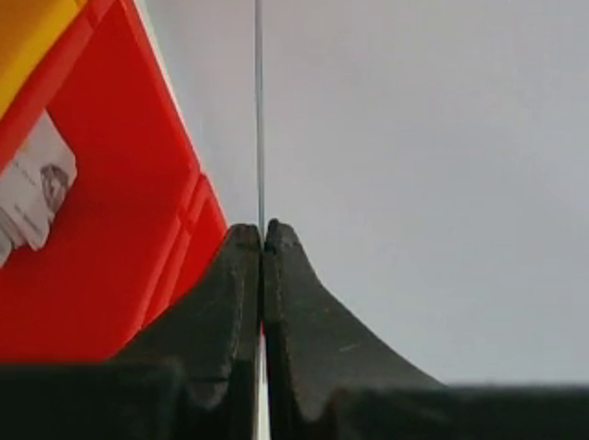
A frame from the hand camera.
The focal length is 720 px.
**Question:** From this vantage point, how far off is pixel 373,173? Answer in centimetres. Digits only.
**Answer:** 54.3

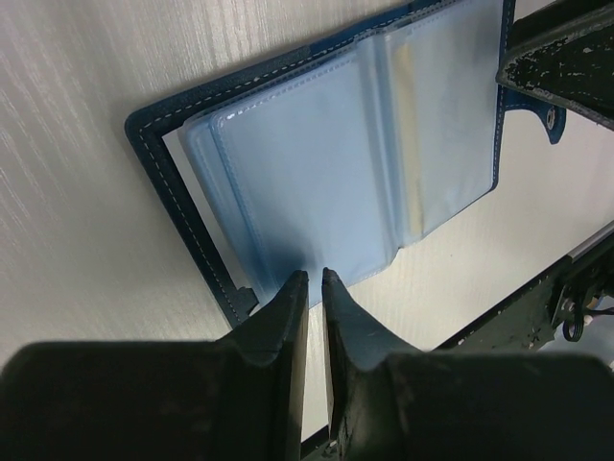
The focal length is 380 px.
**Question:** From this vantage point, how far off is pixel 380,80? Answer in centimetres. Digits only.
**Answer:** 12.8

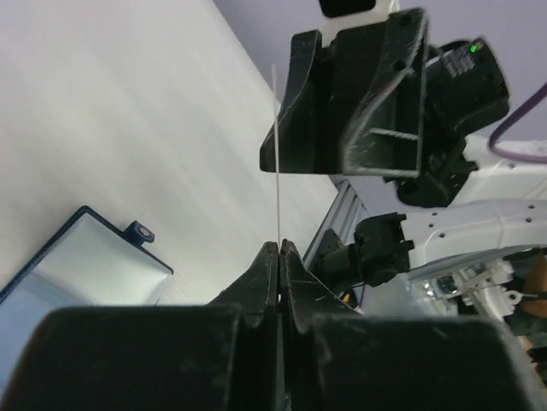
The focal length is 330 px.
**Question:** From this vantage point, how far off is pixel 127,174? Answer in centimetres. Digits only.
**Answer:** 34.8

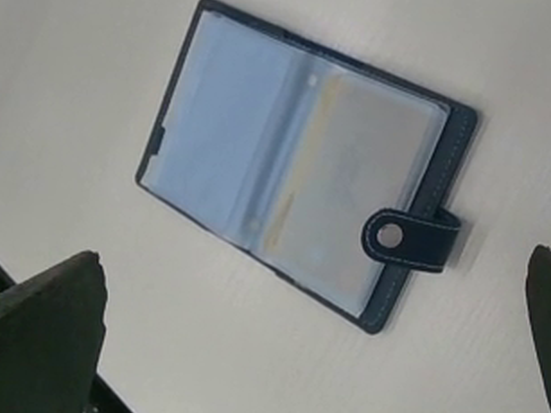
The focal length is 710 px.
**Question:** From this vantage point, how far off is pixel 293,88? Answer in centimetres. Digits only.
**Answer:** 32.0

